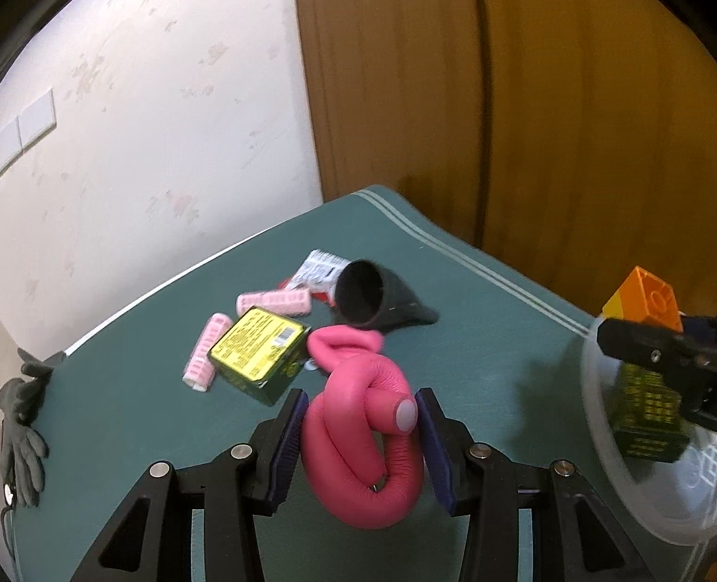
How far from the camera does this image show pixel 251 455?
7.0 cm

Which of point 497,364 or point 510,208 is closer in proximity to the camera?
point 497,364

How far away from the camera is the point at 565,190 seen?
0.223 metres

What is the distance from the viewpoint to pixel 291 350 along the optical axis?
0.645 ft

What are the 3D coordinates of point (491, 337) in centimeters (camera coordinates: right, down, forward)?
(11.0, 3.7, 22.0)

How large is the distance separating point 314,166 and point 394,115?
0.261m

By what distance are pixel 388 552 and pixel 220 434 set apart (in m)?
0.141

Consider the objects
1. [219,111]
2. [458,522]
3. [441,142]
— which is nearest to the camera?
[458,522]

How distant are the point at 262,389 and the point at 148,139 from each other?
1.533 ft

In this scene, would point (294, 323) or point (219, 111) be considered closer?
point (294, 323)

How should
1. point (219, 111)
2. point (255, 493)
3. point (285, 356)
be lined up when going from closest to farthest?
point (255, 493), point (285, 356), point (219, 111)

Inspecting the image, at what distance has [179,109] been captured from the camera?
35.5 cm

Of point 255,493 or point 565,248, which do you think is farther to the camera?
point 565,248

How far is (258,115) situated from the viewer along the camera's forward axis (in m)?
0.452

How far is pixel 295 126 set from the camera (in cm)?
50.4

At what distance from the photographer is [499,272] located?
10.96 inches

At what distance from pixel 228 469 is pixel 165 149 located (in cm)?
52.2

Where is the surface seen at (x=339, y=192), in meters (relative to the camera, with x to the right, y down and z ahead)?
(-0.037, -0.195, 0.553)

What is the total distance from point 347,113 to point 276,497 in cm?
50.3

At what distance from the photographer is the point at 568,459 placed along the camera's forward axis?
0.131m

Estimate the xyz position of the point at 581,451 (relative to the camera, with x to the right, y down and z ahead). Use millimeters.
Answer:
(154, 106, 132)

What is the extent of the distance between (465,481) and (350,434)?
44 mm

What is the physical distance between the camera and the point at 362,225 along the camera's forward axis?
1.131 feet
